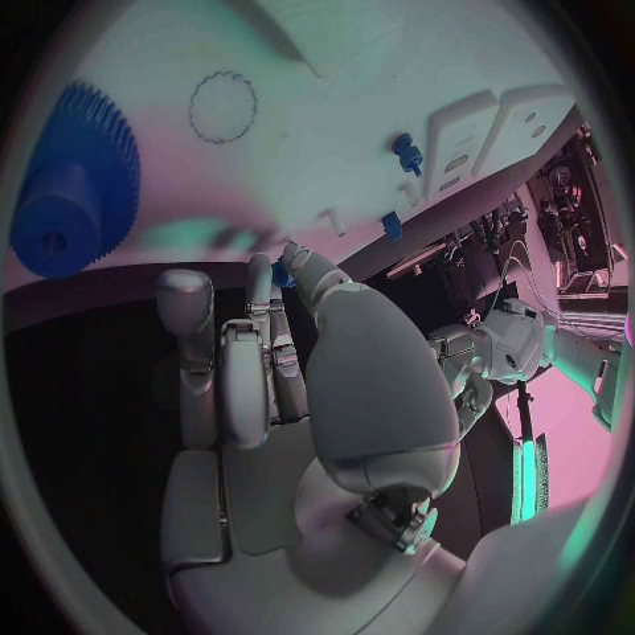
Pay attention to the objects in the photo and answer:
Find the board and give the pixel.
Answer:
[332,81]

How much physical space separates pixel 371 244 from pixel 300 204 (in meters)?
0.200

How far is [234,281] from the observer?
0.592 feet

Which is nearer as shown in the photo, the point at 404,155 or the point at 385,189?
the point at 404,155

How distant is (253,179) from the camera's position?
77 millimetres

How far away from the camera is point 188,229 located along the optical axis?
3.26 inches

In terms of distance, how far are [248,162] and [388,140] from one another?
82mm

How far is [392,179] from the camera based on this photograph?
122 millimetres

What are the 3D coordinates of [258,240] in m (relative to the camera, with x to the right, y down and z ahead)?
(-0.042, -0.048, 0.132)

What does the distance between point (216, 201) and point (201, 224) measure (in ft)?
0.054

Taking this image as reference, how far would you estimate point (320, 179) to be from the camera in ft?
0.323

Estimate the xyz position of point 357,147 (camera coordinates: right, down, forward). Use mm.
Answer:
(26, -77, 82)

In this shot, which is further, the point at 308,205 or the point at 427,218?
the point at 427,218

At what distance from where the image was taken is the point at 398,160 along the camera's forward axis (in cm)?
10.2

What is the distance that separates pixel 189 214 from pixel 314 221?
9.7cm

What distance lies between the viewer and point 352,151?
3.31 inches

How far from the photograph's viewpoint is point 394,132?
76 mm

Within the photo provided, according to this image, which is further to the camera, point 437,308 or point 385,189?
point 437,308

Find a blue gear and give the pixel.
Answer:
(73, 179)
